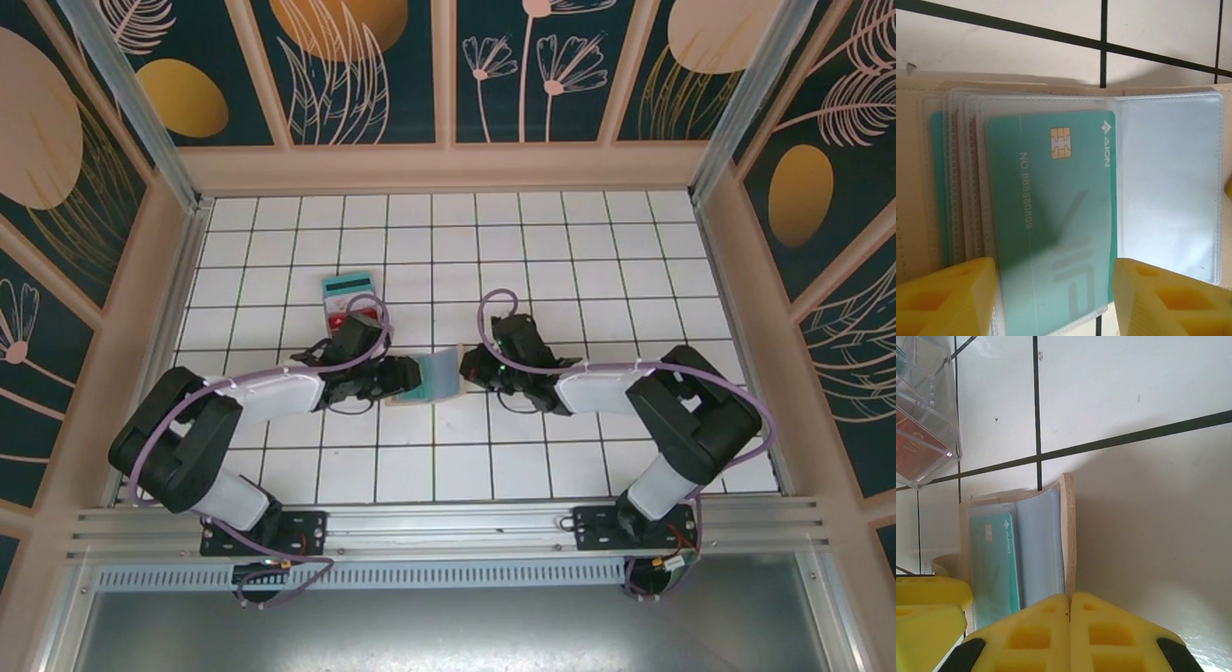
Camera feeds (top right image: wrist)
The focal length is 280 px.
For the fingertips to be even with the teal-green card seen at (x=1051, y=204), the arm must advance 1.7cm.
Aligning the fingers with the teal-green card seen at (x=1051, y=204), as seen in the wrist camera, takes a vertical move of 1.5cm up.
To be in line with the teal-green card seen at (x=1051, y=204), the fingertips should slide 0.1cm left.
